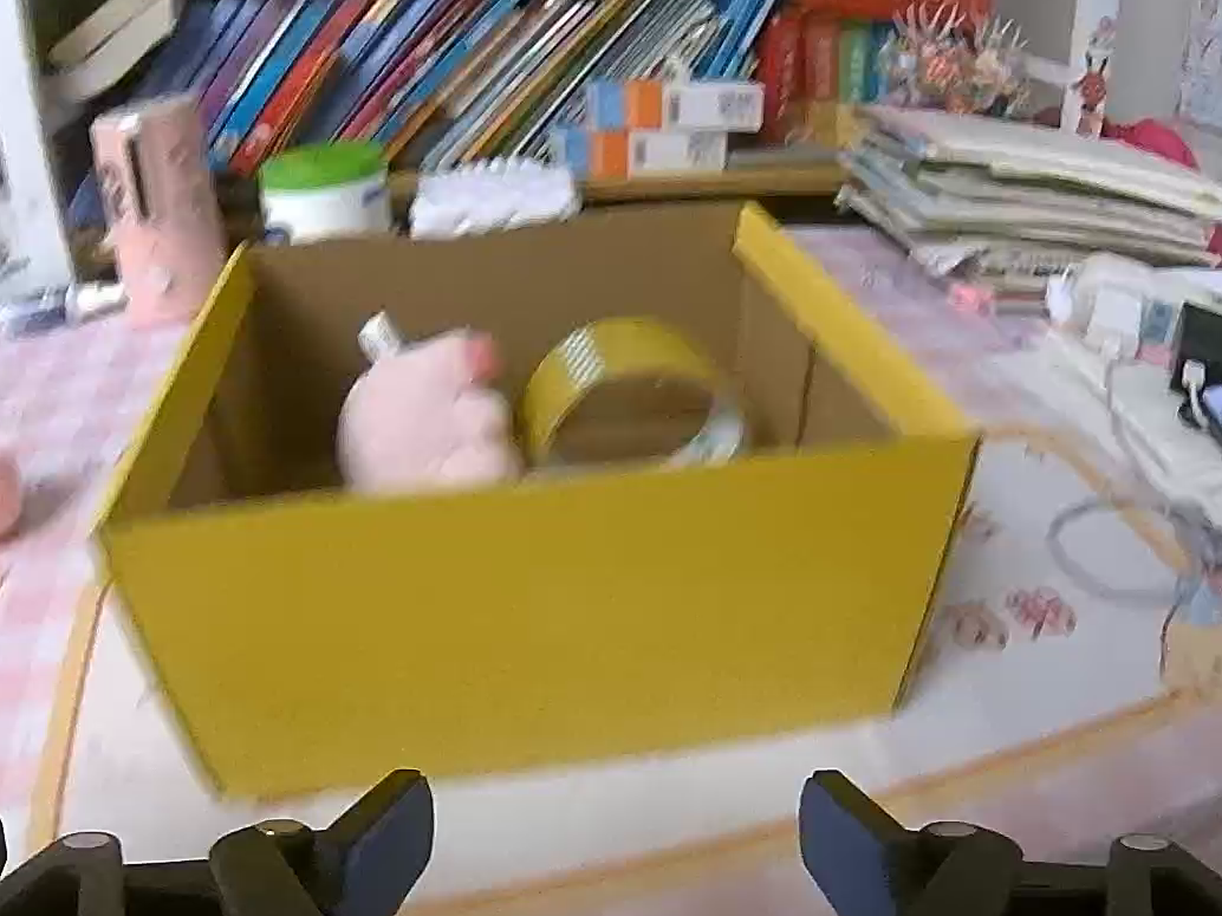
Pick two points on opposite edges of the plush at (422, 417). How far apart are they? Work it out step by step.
Physical span ~ 7.1 cm
Edges: (338, 435), (504, 401)
Apparent span = sqrt((504 - 338)**2 + (435 - 401)**2) = 169 px
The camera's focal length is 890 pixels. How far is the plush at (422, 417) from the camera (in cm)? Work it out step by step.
Distance from the camera = focal length * physical span / apparent span = 890 * 7.1 / 169 = 37.4 cm
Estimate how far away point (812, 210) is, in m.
0.764
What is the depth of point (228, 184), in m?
0.679
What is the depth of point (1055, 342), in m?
0.554
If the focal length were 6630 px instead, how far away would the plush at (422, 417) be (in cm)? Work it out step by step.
Distance from the camera = focal length * physical span / apparent span = 6630 * 7.1 / 169 = 278.5 cm
